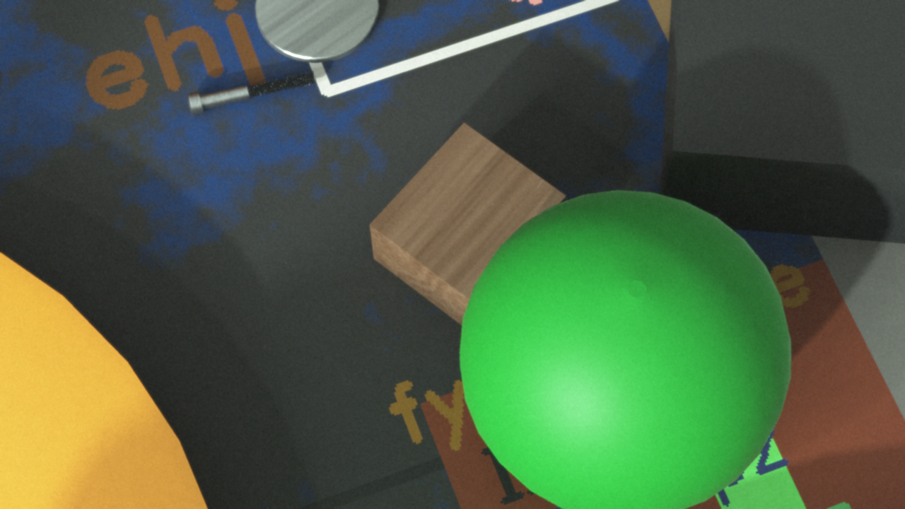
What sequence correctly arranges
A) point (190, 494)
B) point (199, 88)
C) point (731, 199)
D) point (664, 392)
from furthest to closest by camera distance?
point (199, 88) > point (731, 199) > point (190, 494) > point (664, 392)

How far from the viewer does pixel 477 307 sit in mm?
309

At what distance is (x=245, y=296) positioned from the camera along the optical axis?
1.164 ft

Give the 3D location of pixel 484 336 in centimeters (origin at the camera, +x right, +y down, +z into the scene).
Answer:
(0.5, 1.4, 30.4)

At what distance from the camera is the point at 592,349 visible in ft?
0.95

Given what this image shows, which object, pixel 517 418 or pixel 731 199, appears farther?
pixel 731 199

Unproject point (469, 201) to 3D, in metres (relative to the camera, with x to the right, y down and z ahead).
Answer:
(0.003, -0.010, 0.345)

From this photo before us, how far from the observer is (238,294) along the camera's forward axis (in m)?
0.35

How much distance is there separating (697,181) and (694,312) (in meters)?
0.06

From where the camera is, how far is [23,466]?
33.0 cm

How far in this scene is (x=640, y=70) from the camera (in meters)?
0.37

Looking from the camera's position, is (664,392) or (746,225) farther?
(746,225)

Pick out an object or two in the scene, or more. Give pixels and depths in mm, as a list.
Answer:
- bolt [244, 92]: 369 mm

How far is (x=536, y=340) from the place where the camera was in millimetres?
295

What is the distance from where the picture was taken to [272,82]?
370mm

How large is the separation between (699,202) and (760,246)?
0.02 meters

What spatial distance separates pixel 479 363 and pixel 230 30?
110 mm

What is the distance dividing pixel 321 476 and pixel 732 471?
7.9cm
